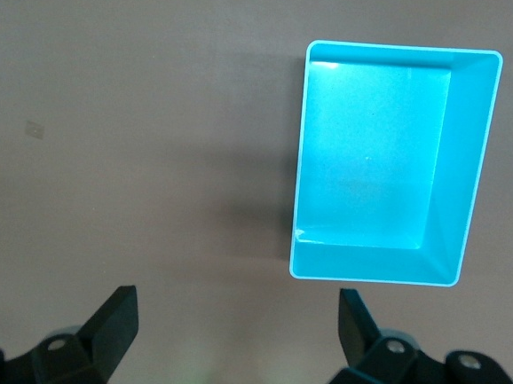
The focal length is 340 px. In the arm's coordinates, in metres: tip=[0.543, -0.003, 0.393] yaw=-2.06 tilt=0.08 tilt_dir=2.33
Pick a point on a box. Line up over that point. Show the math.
Box: at (474, 171)
Going straight down, the gripper lands at: (261, 162)
Gap right in the image ≈ 0.292 m
Gap up in the image ≈ 0.001 m
Image right, in the arm's axes = (cos(yaw), sin(yaw)) = (cos(-2.06), sin(-2.06)) = (-0.470, -0.883)
Image up, in the arm's axes = (-sin(yaw), cos(yaw)) = (0.883, -0.470)
Move = gap right × image right + gap up × image up = 0.292 × (-0.470, -0.883) + 0.001 × (0.883, -0.470) = (-0.136, -0.258) m
New position = tip + move = (0.543, -0.003) + (-0.136, -0.258) = (0.407, -0.261) m
Distance to move = √((-0.136)² + (-0.258)²) = 0.292 m
Lined up before the move (within 0.02 m)? 0.292 ≥ 0.02, so no
